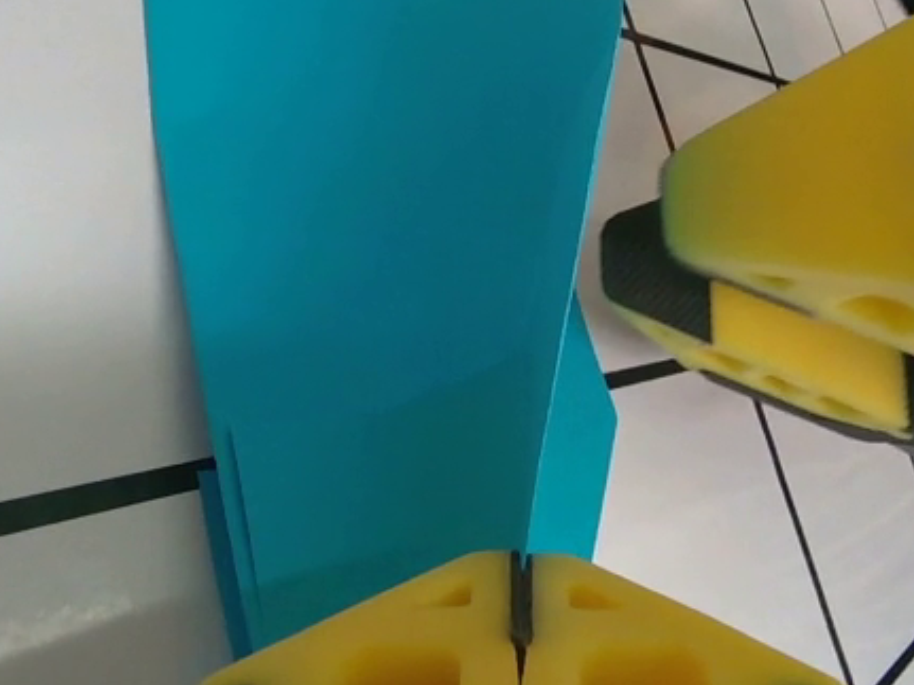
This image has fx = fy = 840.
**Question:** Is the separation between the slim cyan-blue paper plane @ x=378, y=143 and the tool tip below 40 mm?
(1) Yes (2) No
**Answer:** (2) No

